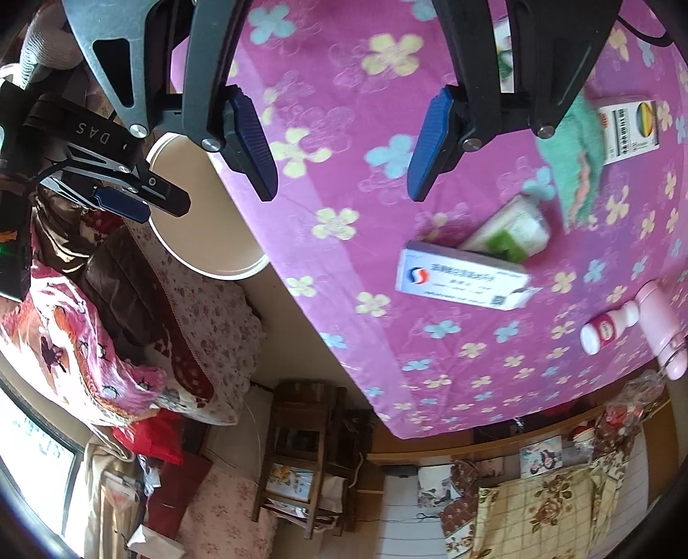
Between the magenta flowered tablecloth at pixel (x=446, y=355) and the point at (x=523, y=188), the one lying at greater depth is the magenta flowered tablecloth at pixel (x=446, y=355).
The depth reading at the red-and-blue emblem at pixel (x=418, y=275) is 0.22 m.
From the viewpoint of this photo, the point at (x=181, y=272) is 0.66 m away.
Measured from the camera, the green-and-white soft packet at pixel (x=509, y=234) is 0.20 m away.
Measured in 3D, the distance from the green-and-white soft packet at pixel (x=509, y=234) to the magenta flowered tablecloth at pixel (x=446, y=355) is 0.21 m.
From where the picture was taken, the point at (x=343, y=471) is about 1.13 m away.
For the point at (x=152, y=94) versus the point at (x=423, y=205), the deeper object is the point at (x=423, y=205).
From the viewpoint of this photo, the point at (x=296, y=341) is 1.15 m away.
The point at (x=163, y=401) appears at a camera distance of 0.57 m.
